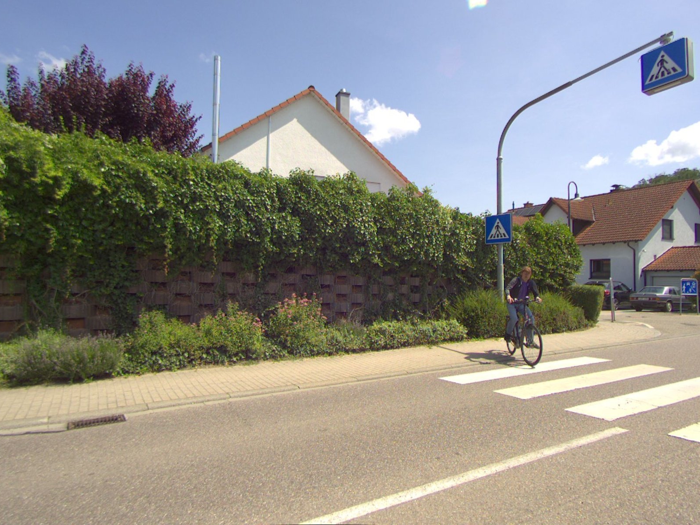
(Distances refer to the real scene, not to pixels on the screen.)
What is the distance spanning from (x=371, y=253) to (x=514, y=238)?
17.1 feet

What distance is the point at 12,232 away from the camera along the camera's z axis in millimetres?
6309

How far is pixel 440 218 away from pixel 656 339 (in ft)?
18.7

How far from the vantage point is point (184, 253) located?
7.89 metres

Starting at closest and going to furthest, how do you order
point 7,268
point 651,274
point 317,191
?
1. point 7,268
2. point 317,191
3. point 651,274

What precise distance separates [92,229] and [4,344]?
2.05 metres

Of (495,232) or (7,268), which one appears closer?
(7,268)

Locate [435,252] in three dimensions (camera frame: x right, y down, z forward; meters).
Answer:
(2.12, -0.25, 10.84)

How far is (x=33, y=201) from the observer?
20.8 ft

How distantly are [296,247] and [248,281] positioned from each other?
121cm

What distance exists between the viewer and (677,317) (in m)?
16.7

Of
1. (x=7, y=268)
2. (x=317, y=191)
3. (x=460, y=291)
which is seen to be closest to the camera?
(x=7, y=268)

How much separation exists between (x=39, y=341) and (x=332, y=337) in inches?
193

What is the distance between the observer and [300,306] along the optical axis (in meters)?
8.41

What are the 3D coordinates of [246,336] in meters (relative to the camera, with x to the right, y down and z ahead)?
(-1.85, 1.25, 7.54)

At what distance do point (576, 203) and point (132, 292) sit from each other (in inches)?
1355

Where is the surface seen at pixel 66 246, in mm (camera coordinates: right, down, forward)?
(-4574, -255, 6700)

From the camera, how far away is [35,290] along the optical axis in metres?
6.70

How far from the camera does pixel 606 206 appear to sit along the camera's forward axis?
33.4 m

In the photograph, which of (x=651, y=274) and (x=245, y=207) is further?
(x=651, y=274)

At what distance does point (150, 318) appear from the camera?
22.8 ft

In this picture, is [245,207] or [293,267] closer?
[245,207]

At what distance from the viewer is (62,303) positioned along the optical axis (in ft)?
22.9
